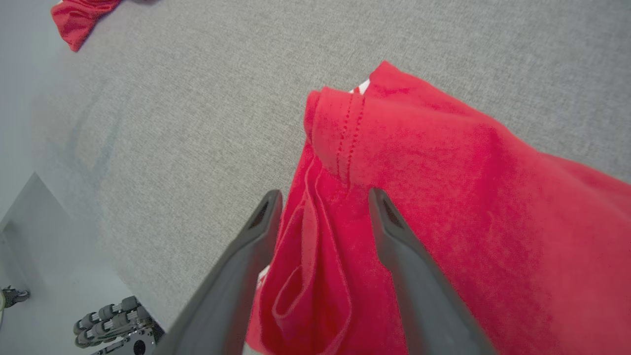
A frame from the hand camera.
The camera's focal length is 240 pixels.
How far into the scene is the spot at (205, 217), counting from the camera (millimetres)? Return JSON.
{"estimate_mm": 175}

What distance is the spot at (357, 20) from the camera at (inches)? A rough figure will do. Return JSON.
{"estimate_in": 7}

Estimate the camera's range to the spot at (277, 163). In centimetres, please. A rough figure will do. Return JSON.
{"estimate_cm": 17}

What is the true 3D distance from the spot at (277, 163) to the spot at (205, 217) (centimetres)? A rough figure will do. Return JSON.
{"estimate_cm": 7}

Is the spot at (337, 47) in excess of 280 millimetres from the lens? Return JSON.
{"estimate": false}

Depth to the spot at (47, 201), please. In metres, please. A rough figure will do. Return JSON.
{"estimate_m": 0.25}

